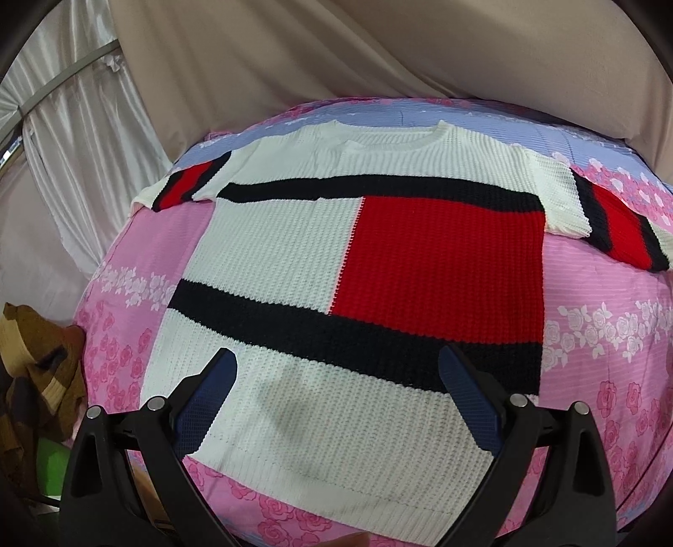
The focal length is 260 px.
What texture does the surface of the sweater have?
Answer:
It has a chunky, ribbed knit texture.
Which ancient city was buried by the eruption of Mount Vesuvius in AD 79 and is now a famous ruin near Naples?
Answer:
Pompeii
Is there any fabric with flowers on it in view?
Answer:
Yes, the cover under the garment has flowers on it.
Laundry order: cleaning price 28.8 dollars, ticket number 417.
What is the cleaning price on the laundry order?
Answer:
28.8 dollars
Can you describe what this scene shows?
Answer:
A knitted garment with long sleeves is laid out flat on a bed-like surface covered in floral fabric. Two dark gripper fingers reach in from the bottom of the view, with plain beige fabric behind and shiny pale drapery on the left.
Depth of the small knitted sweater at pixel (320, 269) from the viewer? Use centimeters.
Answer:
27.1 cm
